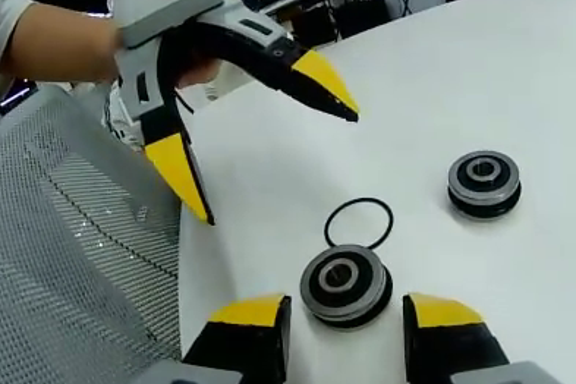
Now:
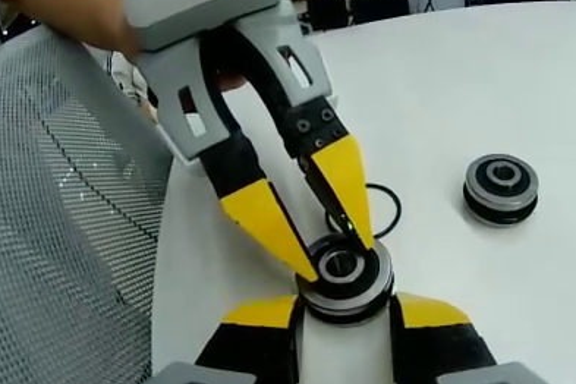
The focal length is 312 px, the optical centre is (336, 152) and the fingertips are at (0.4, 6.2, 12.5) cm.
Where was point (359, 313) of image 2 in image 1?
[357, 317]
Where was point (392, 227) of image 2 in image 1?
[385, 236]
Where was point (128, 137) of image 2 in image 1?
[133, 182]
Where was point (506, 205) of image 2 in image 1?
[490, 200]
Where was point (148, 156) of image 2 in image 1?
[157, 197]
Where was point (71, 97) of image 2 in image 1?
[73, 153]
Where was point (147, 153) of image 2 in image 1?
[155, 195]
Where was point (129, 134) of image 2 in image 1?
[134, 179]
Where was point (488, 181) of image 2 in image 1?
[469, 179]
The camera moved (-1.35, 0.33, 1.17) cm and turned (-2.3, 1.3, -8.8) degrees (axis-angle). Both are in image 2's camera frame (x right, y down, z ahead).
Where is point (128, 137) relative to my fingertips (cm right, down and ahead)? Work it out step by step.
Match in image 1: (133, 182)
Lens distortion: too large to triangulate
Estimated depth ≈ 23.1 cm
Right of the camera ≈ -18.4 cm
Down from the camera ≈ -1.4 cm
From the fingertips = (right, down, depth) − fingertips = (-18.4, -1.4, 23.1) − (0.4, 6.2, 12.5) = (-18.8, -7.6, 10.6) cm
If I closed now, would that point be between the fingertips? no
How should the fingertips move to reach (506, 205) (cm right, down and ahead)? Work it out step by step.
Match in image 1: (490, 200)
Lens distortion: too large to triangulate
Estimated depth ≈ 13.5 cm
Right of the camera ≈ 8.3 cm
Down from the camera ≈ 2.6 cm
From the fingertips = (right, down, depth) − fingertips = (8.3, 2.6, 13.5) − (0.4, 6.2, 12.5) = (7.9, -3.6, 1.0) cm
If I closed now, would that point be between the fingertips? no
